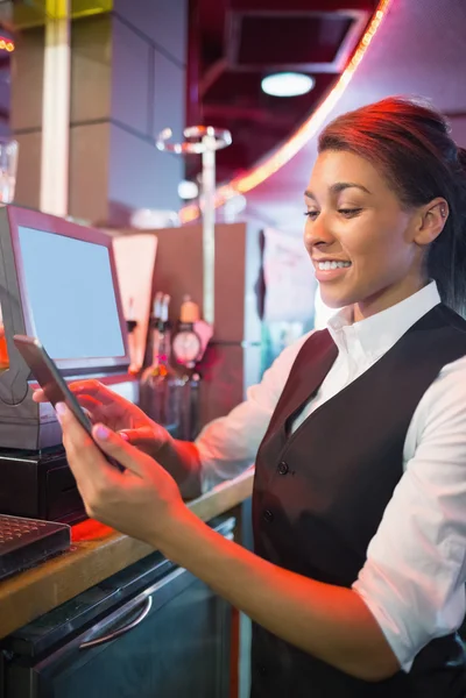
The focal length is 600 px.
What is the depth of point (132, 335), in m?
1.784
